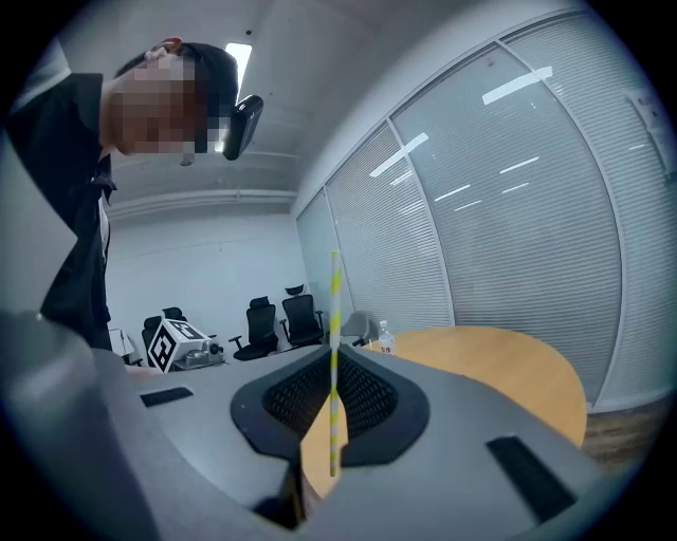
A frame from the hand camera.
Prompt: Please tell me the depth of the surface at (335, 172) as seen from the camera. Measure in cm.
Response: I'd say 171.0 cm.

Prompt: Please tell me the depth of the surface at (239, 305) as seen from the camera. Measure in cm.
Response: I'd say 229.5 cm.

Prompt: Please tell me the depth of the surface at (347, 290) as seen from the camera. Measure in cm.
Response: I'd say 190.1 cm.

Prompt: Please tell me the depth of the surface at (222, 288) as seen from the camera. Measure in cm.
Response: I'd say 220.9 cm.

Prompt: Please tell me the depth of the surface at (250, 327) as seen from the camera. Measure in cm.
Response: I'd say 219.4 cm.

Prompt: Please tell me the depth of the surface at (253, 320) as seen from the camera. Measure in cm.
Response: I'd say 223.5 cm.

